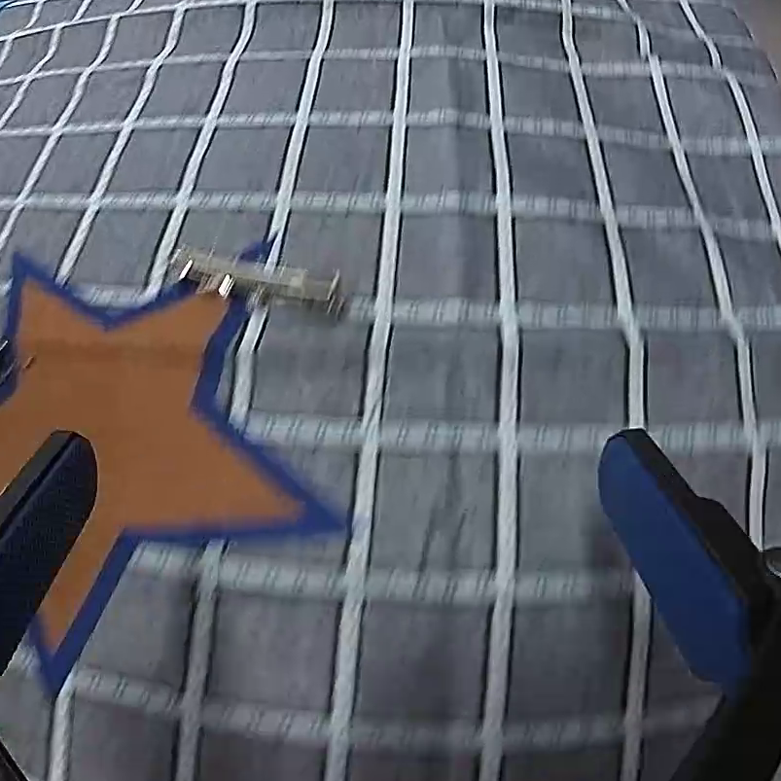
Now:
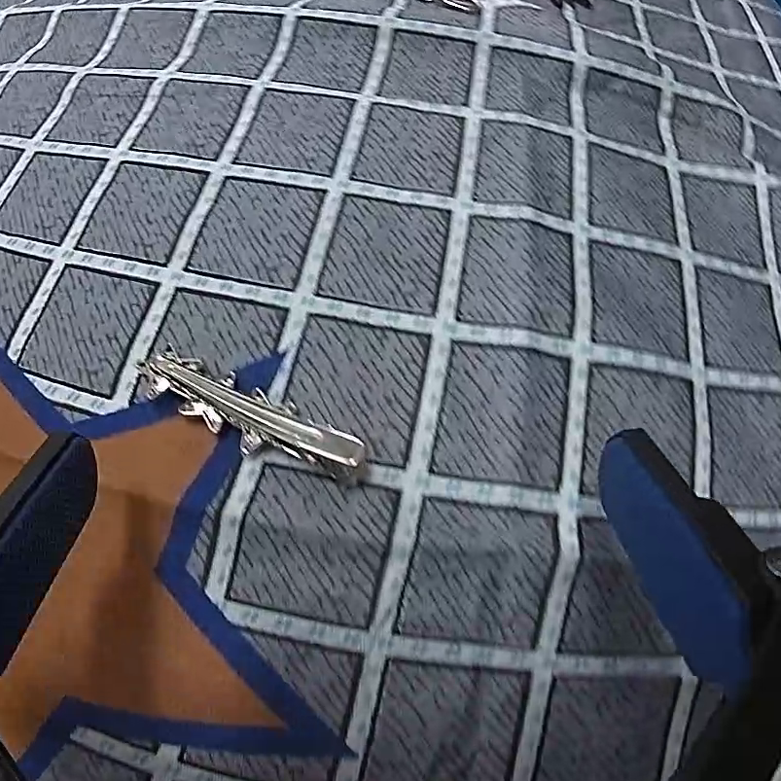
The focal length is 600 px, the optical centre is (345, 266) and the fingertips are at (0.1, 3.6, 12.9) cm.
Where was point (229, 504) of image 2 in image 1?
[242, 346]
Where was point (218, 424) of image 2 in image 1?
[229, 291]
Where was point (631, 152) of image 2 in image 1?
[537, 61]
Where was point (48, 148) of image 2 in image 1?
[69, 130]
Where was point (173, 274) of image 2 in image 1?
[183, 198]
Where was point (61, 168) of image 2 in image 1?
[83, 142]
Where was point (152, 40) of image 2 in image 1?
[141, 38]
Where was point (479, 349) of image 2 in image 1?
[423, 212]
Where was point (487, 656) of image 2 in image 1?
[460, 430]
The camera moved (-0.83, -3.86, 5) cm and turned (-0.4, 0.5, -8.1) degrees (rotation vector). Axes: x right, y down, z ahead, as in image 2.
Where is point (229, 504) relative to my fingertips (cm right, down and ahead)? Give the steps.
In image 1: (242, 346)
Lens distortion: too large to triangulate
Estimated depth ≈ 13.4 cm
Right of the camera ≈ -2.8 cm
Down from the camera ≈ 5.7 cm
From the fingertips = (right, down, depth) − fingertips = (-2.8, 5.7, 13.4) − (0.1, 3.6, 12.9) = (-2.9, 2.1, 0.5) cm
Between the fingers? no
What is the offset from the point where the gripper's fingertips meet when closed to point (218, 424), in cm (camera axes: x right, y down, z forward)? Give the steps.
In image 1: (229, 291)
Lens distortion: small
Without the rotation = (229, 291) rotated by (0.4, -0.5, 8.1) degrees = (222, 270)
Disparity in y = 270 − 424 = -154 px
Pixels from centre = 270 − 266 = 4 px
Depth = (focal length × move down − pixels from centre × move ahead) ÷ disparity = (600 × (-3.86) − 4 × 5) ÷ (-154) = (-2316 − 20) ÷ (-154) = -2336 ÷ (-154) = 15.2 cm
Right of the camera ≈ -3.3 cm
Down from the camera ≈ 4.2 cm
From the fingertips = (right, down, depth) − fingertips = (-3.3, 4.2, 15.2) − (0.1, 3.6, 12.9) = (-3.4, 0.6, 2.3) cm
Between the fingers? no
